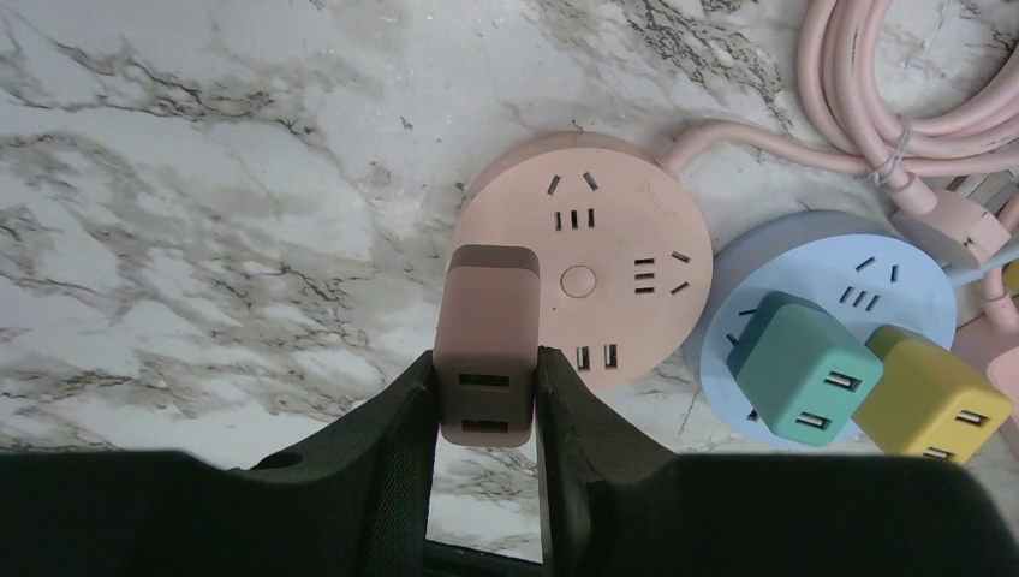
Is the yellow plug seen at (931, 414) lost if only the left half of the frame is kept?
Yes
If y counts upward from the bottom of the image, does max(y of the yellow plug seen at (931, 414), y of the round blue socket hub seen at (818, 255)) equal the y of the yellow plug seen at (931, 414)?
No
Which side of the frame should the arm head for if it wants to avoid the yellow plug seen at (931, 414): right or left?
Left
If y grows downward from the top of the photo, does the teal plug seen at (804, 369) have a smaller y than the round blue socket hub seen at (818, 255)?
No
